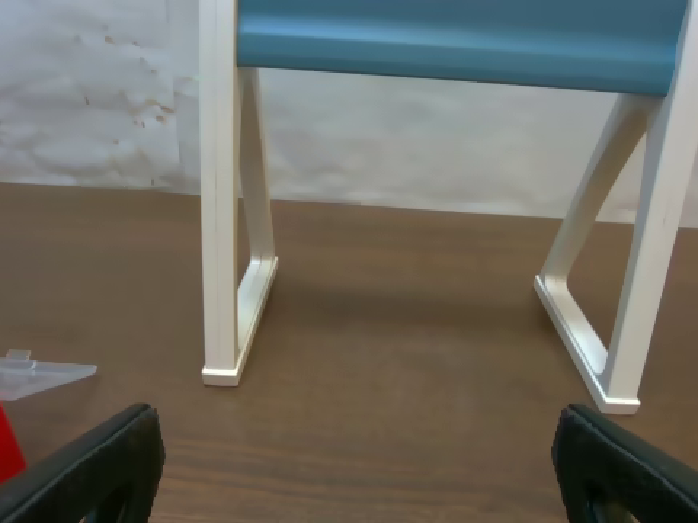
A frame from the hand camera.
Depth comparison of point 179,343 and point 487,430: the farther is point 179,343.
Looking at point 528,128 and point 5,394, the one further back is point 528,128.
The distance between the lens and point 45,238 is 50.9 cm.
